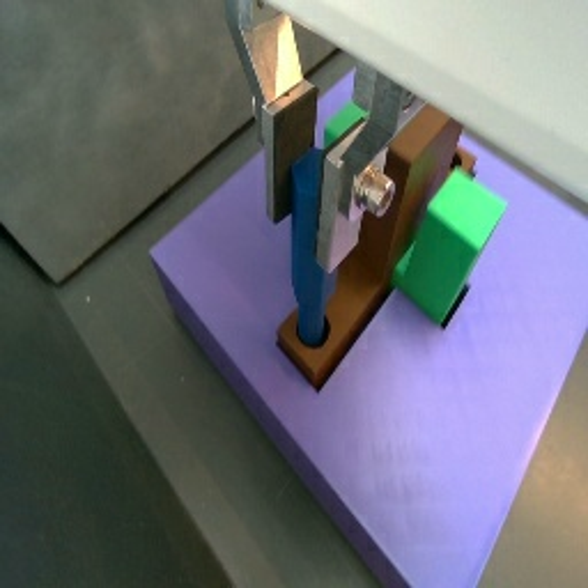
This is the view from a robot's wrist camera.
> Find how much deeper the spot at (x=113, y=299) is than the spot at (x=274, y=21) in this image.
Approximately 168 mm.
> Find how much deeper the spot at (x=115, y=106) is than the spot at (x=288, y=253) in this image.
Approximately 64 mm.
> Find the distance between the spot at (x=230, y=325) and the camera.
Approximately 218 mm.
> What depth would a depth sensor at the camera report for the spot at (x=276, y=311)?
Approximately 221 mm.
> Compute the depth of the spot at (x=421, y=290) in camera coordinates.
Approximately 213 mm.
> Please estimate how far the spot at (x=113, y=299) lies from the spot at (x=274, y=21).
Approximately 228 mm.
